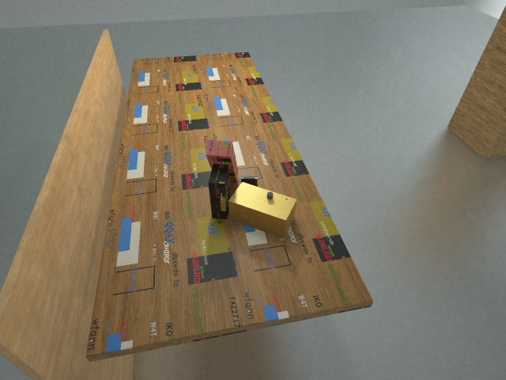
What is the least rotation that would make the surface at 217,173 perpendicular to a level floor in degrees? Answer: ~90°.
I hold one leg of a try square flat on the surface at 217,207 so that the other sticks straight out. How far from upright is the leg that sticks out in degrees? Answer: ~90°.
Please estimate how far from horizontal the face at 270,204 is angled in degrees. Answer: ~0°.
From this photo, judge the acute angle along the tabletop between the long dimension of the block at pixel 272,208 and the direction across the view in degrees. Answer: ~25°.
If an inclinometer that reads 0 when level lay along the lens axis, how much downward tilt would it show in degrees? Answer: ~43°.
